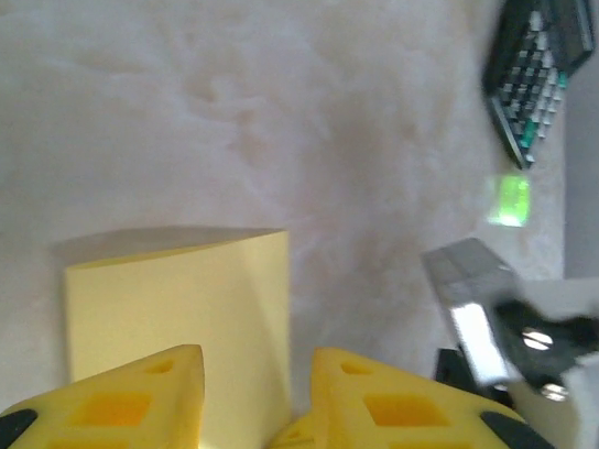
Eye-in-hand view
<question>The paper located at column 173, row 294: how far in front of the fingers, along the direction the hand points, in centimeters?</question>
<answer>5.2</answer>
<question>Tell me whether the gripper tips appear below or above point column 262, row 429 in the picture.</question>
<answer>above</answer>
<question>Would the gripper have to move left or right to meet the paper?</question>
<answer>left</answer>
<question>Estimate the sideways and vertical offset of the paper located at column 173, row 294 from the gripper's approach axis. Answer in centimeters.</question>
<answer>left 2.9, down 2.0</answer>
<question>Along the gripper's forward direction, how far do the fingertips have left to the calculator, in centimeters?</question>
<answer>31.3</answer>
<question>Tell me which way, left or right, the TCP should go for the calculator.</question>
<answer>right</answer>
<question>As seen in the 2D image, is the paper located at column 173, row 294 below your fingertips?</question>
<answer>no</answer>
